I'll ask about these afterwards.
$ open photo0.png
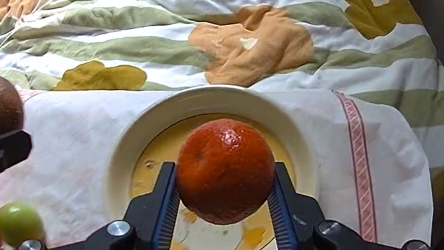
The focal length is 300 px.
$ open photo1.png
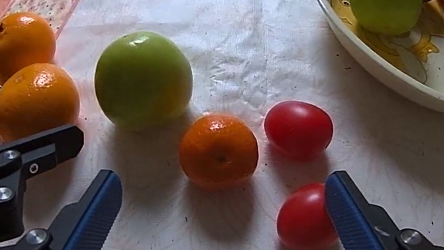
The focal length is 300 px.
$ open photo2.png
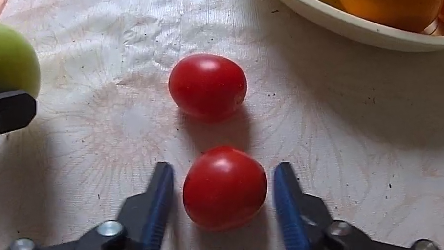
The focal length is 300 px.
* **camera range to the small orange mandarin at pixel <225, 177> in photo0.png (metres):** 0.09
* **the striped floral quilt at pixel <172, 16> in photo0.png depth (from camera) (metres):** 0.76
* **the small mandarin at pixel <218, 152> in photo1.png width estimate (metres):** 0.04
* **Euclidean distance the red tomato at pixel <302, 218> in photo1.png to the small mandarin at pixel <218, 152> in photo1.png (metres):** 0.05
